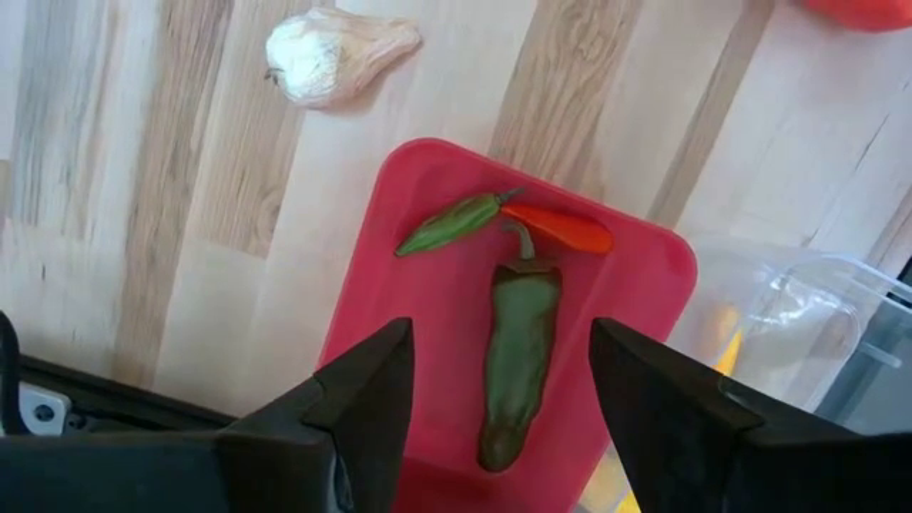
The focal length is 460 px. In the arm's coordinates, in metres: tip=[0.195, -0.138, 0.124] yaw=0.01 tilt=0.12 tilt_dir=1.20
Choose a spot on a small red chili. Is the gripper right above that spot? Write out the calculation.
Small red chili: pixel (560, 227)
Where the gripper would land: (469, 239)
Error right in the picture: about 0.043 m
Error up in the picture: about 0.008 m
Picture right, in the arm's axes = (cos(yaw), sin(yaw)) = (cos(0.01), sin(0.01)) = (1.000, 0.010)
Picture up, in the arm's axes = (-sin(yaw), cos(yaw)) = (-0.010, 1.000)
Move = error right * picture right + error up * picture up = 0.043 * (1.000, 0.010) + 0.008 * (-0.010, 1.000) = (0.043, 0.008) m
Goal = tip + move = (0.195, -0.138) + (0.043, 0.008) = (0.238, -0.130) m
Length of the move = sqrt(0.043^2 + 0.008^2) = 0.044 m
Lined up (within 0.02 m)? 0.044 >= 0.02, so no
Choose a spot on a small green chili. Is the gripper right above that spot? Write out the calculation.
Small green chili: pixel (449, 225)
Where the gripper would land: (469, 239)
Error right in the picture: about -0.011 m
Error up in the picture: about 0.009 m
Picture right, in the arm's axes = (cos(yaw), sin(yaw)) = (cos(0.01), sin(0.01)) = (1.000, 0.010)
Picture up, in the arm's axes = (-sin(yaw), cos(yaw)) = (-0.010, 1.000)
Move = error right * picture right + error up * picture up = -0.011 * (1.000, 0.010) + 0.009 * (-0.010, 1.000) = (-0.011, 0.009) m
Goal = tip + move = (0.195, -0.138) + (-0.011, 0.009) = (0.184, -0.129) m
Length of the move = sqrt((-0.011)^2 + 0.009^2) = 0.014 m
Lined up (within 0.02 m)? 0.014 < 0.02, so yes
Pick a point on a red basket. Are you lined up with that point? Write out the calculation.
Red basket: pixel (426, 271)
Where the gripper would land: (469, 239)
Error right in the picture: about -0.022 m
Error up in the picture: about -0.018 m
Picture right, in the arm's axes = (cos(yaw), sin(yaw)) = (cos(0.01), sin(0.01)) = (1.000, 0.010)
Picture up, in the arm's axes = (-sin(yaw), cos(yaw)) = (-0.010, 1.000)
Move = error right * picture right + error up * picture up = -0.022 * (1.000, 0.010) + (-0.018) * (-0.010, 1.000) = (-0.022, -0.018) m
Goal = tip + move = (0.195, -0.138) + (-0.022, -0.018) = (0.173, -0.156) m
Length of the move = sqrt((-0.022)^2 + (-0.018)^2) = 0.028 m
Lined up (within 0.02 m)? 0.028 >= 0.02, so no
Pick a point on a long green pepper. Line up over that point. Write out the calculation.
Long green pepper: pixel (516, 355)
Where the gripper would land: (469, 239)
Error right in the picture: about 0.020 m
Error up in the picture: about -0.049 m
Picture right, in the arm's axes = (cos(yaw), sin(yaw)) = (cos(0.01), sin(0.01)) = (1.000, 0.010)
Picture up, in the arm's axes = (-sin(yaw), cos(yaw)) = (-0.010, 1.000)
Move = error right * picture right + error up * picture up = 0.020 * (1.000, 0.010) + (-0.049) * (-0.010, 1.000) = (0.020, -0.049) m
Goal = tip + move = (0.195, -0.138) + (0.020, -0.049) = (0.215, -0.187) m
Length of the move = sqrt(0.020^2 + (-0.049)^2) = 0.053 m
Lined up before moving (within 0.02 m)? 0.053 >= 0.02, so no
